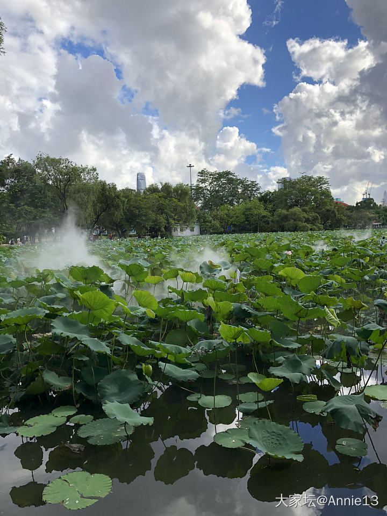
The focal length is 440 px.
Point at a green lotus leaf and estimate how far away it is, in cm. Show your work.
Location: (77, 489)
Opposite edges: (42, 495), (111, 484)
Apparent size = sqrt((111 - 42)**2 + (495 - 484)**2) = 70 px
Physical size ~ 35.0 cm
Depth = focal length * physical size / apparent size = 440 * 35.0 / 70 = 220.0 cm
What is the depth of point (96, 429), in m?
2.71
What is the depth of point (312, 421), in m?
2.91
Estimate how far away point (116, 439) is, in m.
2.69
